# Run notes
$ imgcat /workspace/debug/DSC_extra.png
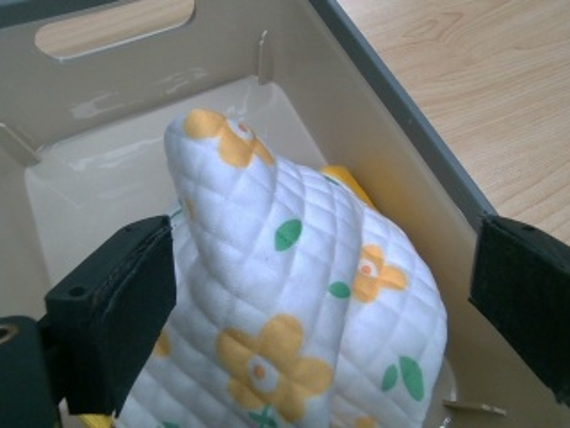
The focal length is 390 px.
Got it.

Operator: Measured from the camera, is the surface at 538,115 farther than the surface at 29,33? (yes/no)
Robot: Yes
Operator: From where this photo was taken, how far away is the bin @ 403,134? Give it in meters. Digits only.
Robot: 0.169
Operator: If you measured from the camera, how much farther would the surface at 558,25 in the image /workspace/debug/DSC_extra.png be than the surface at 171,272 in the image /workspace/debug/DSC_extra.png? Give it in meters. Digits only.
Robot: 0.213
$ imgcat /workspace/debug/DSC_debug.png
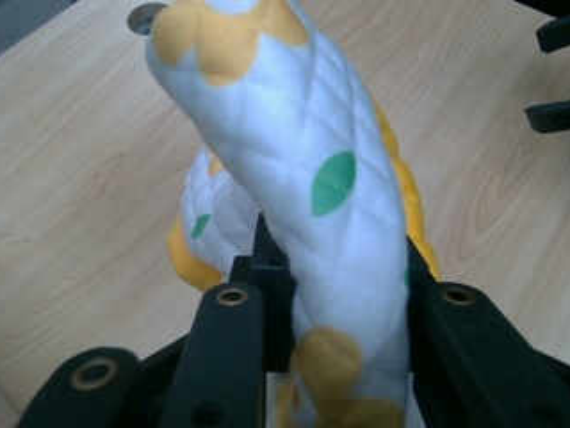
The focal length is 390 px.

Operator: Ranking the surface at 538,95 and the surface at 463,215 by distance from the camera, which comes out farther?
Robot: surface at 538,95
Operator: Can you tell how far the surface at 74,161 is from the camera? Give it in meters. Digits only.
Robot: 0.324
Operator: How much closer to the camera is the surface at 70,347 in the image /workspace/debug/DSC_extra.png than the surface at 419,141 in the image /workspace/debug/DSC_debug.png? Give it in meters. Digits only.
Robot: 0.266
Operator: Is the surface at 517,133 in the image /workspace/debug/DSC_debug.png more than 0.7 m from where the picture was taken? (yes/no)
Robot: No
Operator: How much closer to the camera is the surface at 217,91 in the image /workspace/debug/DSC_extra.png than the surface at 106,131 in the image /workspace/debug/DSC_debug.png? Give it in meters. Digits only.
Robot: 0.073
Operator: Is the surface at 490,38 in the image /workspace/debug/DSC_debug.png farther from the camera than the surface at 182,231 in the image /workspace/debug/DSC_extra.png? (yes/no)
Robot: Yes
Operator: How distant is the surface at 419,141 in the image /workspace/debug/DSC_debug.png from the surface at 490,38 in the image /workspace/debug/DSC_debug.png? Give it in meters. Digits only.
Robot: 0.153
